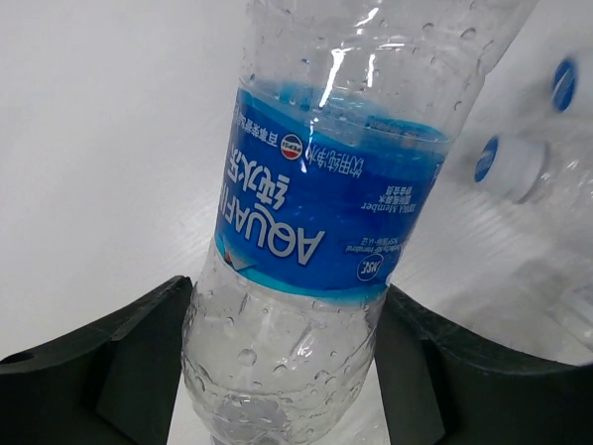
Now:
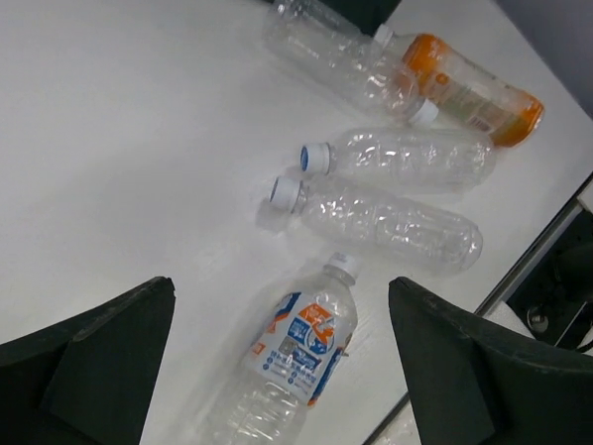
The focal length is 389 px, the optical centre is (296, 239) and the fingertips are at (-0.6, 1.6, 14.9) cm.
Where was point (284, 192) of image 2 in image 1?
[508, 169]
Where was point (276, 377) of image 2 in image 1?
out of view
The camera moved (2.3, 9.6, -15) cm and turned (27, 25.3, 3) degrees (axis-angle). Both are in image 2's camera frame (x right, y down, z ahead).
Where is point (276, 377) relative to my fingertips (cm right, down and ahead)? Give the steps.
In image 1: out of view, so can't triangulate
Depth ≈ 28.5 cm
Right of the camera = (x - centre x) × depth / focal length = (276 - 296) × 28.5 / 389 = -1.5 cm
Down from the camera = (y - centre y) × depth / focal length = (377 - 239) × 28.5 / 389 = 10.1 cm
From the fingertips = (right, down, depth) - fingertips = (-1.5, 10.1, 28.5) - (-0.6, 1.6, 14.9) = (-0.9, 8.5, 13.6) cm
Between the fingers? no
